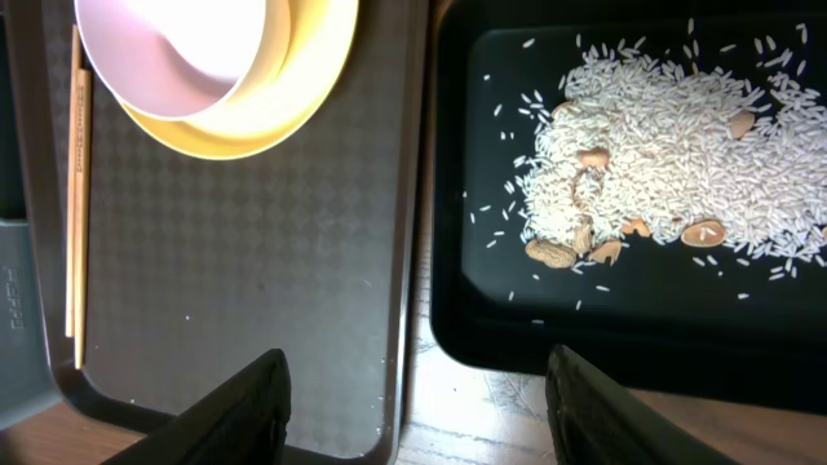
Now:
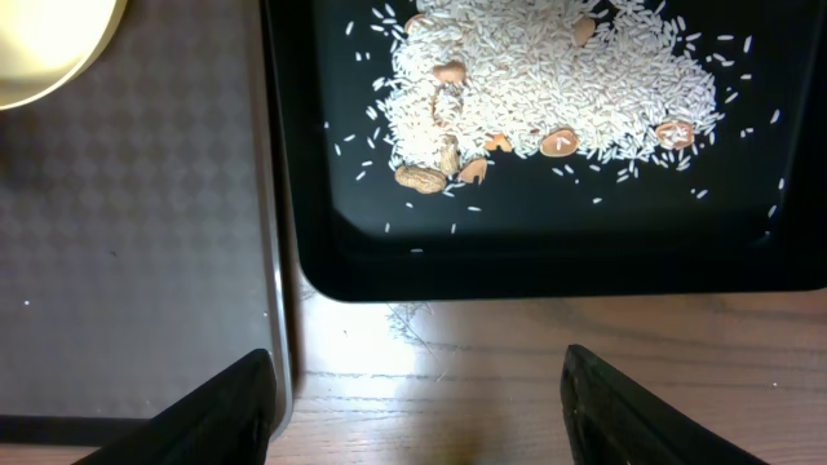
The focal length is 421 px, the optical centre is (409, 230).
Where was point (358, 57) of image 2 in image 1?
[503, 136]
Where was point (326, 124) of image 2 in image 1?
[464, 194]
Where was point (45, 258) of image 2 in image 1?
[208, 283]
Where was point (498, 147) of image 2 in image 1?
[634, 231]
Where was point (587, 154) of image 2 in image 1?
[735, 247]
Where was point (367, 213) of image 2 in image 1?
[493, 280]
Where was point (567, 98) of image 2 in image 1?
[717, 190]
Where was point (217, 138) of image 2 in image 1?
[365, 197]
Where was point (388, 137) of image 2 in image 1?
[522, 211]
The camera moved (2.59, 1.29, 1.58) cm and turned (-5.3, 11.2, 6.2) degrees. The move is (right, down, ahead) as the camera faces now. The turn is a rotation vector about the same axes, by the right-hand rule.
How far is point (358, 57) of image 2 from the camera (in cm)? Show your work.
Same point in image 1: (503, 136)
Lens distortion: small
Corrected for the turn = (503, 136) rotated by (5.3, -11.2, -6.2) degrees = (408, 91)
Parallax in x = 408 - 358 = 50 px
Pixels from centre = 408 - 409 = -1 px
Depth = (focal length * move right - pixels from centre * move ahead) / parallax = (421 * 2.59 - (-1) * 1.58) / 50 = (1090.39 - (-1.58)) / 50 = 1091.97 / 50 = 21.8 cm
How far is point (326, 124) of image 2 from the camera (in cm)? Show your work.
Same point in image 1: (464, 194)
Lens distortion: small
Corrected for the turn = (464, 194) rotated by (5.3, -11.2, -6.2) degrees = (375, 153)
Parallax in x = 375 - 326 = 49 px
Pixels from centre = 375 - 409 = -34 px
Depth = (focal length * move right - pixels from centre * move ahead) / parallax = (421 * 2.59 - (-34) * 1.58) / 49 = (1090.39 - (-53.72)) / 49 = 1144.11 / 49 = 23.3 cm
